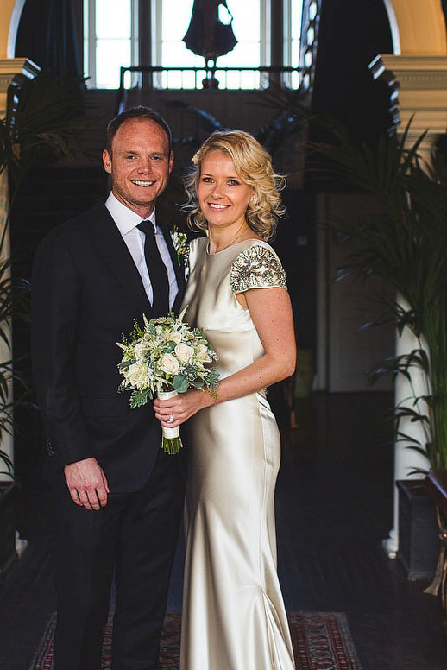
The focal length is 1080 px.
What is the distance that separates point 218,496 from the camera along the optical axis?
129 inches

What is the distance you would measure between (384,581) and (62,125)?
2.77m

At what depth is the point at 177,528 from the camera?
3.53 m

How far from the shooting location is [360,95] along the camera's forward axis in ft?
28.1

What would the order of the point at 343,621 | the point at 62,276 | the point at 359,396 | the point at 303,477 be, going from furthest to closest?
1. the point at 359,396
2. the point at 303,477
3. the point at 343,621
4. the point at 62,276

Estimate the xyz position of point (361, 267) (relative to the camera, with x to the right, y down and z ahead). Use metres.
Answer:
(0.70, -0.35, 5.53)

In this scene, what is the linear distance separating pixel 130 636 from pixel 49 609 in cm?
174

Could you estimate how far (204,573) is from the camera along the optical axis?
3.30m

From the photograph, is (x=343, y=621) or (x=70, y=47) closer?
(x=343, y=621)

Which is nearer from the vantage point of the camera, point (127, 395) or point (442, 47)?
point (127, 395)

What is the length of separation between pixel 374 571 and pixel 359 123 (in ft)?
13.8

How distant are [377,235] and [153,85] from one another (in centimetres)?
951

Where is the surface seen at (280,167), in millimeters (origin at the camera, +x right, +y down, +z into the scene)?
(602, -1774, 11402)

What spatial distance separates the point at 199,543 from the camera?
10.9 feet

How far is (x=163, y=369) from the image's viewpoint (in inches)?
117

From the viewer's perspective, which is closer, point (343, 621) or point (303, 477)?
point (343, 621)

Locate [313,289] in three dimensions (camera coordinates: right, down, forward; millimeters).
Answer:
(1095, -554, 13161)

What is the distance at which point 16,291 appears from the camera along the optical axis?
17.8ft

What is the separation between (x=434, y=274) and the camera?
542 cm

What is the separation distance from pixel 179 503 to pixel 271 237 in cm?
89

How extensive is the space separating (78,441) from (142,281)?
0.52m

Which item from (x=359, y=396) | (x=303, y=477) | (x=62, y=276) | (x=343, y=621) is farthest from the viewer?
(x=359, y=396)

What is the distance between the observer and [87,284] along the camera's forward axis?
3176mm
